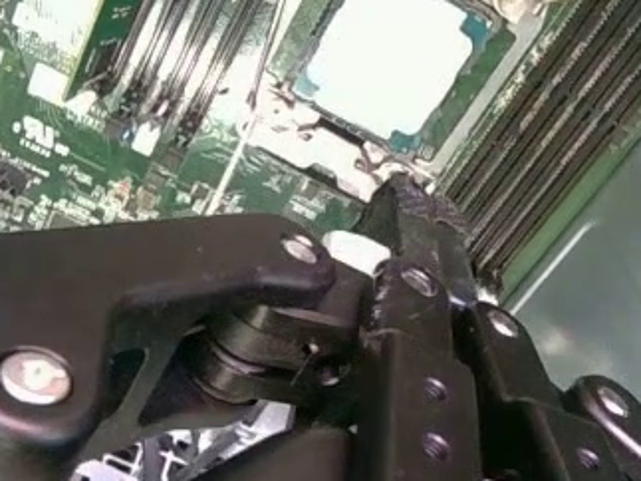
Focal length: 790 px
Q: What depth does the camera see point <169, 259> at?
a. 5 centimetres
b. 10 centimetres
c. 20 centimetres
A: b. 10 centimetres
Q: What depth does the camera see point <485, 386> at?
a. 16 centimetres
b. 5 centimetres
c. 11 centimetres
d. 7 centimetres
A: c. 11 centimetres
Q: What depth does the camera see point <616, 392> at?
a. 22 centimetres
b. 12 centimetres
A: b. 12 centimetres
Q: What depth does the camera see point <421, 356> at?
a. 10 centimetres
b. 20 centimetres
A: a. 10 centimetres
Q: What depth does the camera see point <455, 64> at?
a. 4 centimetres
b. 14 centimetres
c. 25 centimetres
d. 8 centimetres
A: c. 25 centimetres
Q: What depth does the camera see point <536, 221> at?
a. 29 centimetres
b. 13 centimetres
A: a. 29 centimetres
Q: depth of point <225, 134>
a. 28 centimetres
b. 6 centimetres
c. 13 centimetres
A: a. 28 centimetres
